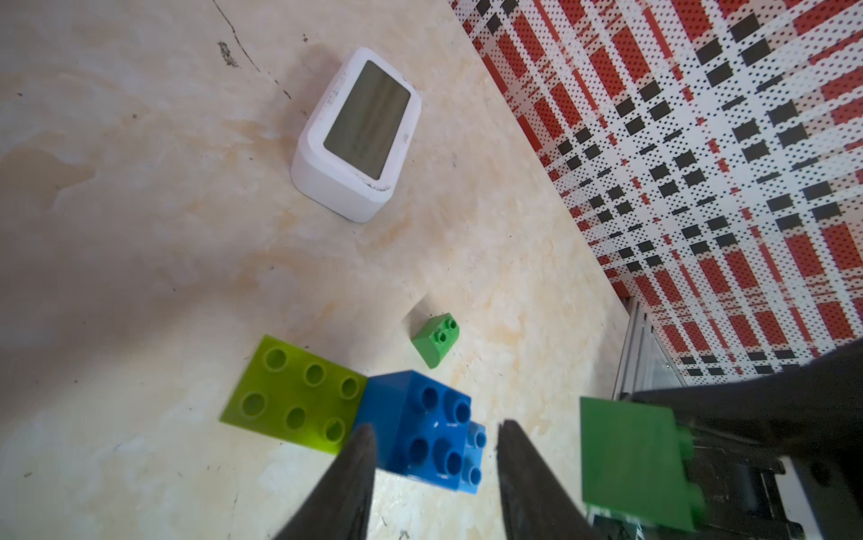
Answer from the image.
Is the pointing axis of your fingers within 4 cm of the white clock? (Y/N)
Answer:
N
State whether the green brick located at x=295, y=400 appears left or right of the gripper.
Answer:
left
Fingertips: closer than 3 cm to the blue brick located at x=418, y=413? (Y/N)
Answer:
Y
